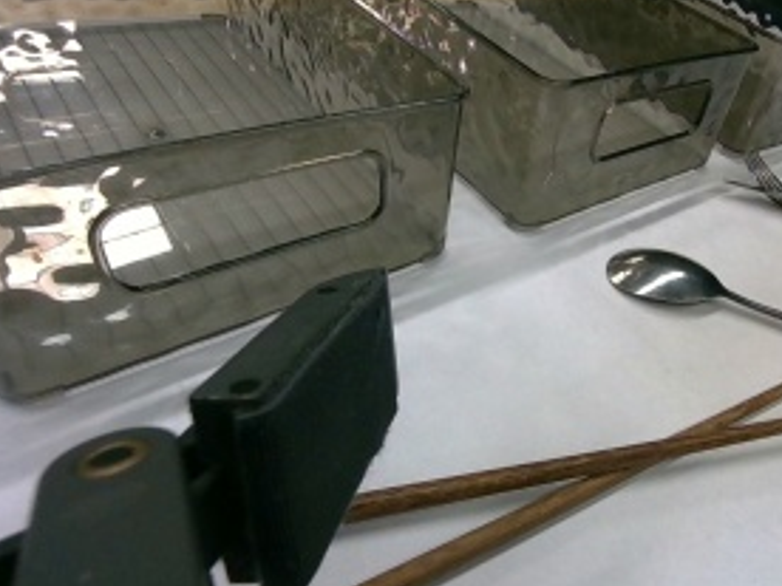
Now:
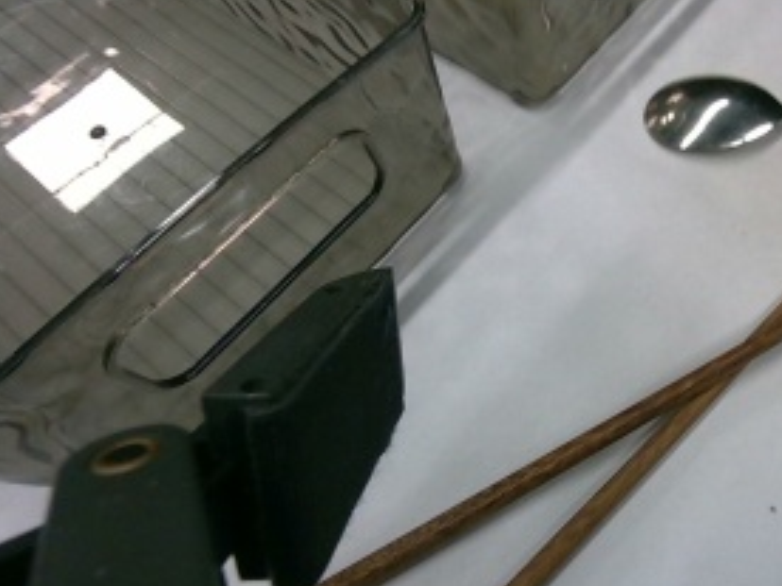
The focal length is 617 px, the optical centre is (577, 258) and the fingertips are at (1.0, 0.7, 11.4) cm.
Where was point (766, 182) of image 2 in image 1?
[696, 340]
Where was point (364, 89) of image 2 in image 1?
[400, 124]
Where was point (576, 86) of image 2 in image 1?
[558, 228]
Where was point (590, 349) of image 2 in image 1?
[504, 417]
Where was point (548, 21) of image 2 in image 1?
[553, 159]
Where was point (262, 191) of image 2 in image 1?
[271, 159]
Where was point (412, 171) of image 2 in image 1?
[396, 231]
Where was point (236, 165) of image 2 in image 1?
[258, 129]
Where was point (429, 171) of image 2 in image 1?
[409, 239]
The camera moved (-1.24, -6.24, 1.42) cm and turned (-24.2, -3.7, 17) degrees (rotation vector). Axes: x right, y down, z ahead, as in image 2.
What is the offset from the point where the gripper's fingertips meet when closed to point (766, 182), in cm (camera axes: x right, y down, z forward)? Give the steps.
Same point in image 1: (696, 340)
Lens distortion: small
With the camera's turn undone = (696, 340) rotated by (24.2, 3.7, -17) degrees = (724, 28)
Shift in y = 28 - 182 = -154 px
Pixels from centre = 28 - 258 = -230 px
Depth = (focal length × move down - pixels from centre × move ahead) / shift = (617 × (-6.24) - (-230) × 1.42) / (-154) = (-3850.08 - (-326.6)) / (-154) = -3523.48 / (-154) = 22.9 cm
Right of the camera = (x - centre x) × depth / focal length = (766 - 577) × 22.9 / 617 = 7.0 cm
Down from the camera = (y - centre y) × depth / focal length = (182 - 258) × 22.9 / 617 = -2.8 cm
From the fingertips = (right, down, depth) - fingertips = (7.0, -2.8, 22.9) - (1.0, 0.7, 11.4) = (6.0, -3.5, 11.5) cm
Between the fingers? no
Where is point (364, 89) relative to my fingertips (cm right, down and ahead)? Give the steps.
Same point in image 1: (400, 124)
Lens distortion: small
With the camera's turn undone = (400, 124) rotated by (24.2, 3.7, -17) degrees = (335, -118)
Shift in y = -118 - 89 = -207 px
Pixels from centre = -118 - 258 = -376 px
Depth = (focal length × move down - pixels from centre × move ahead) / shift = (617 × (-6.24) - (-376) × 1.42) / (-207) = (-3850.08 - (-533.92)) / (-207) = -3316.16 / (-207) = 16.0 cm
Right of the camera = (x - centre x) × depth / focal length = (364 - 577) × 16.0 / 617 = -5.5 cm
Down from the camera = (y - centre y) × depth / focal length = (89 - 258) × 16.0 / 617 = -4.4 cm
From the fingertips = (right, down, depth) - fingertips = (-5.5, -4.4, 16.0) - (1.0, 0.7, 11.4) = (-6.5, -5.1, 4.6) cm
Between the fingers? no
